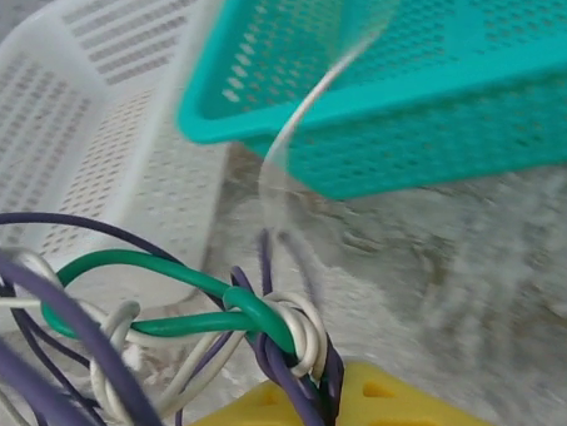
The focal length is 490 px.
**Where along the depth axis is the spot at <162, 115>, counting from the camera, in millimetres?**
259 mm.

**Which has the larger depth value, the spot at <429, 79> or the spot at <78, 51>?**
The spot at <78, 51>.

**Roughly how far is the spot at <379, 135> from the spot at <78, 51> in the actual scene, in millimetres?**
411 mm.

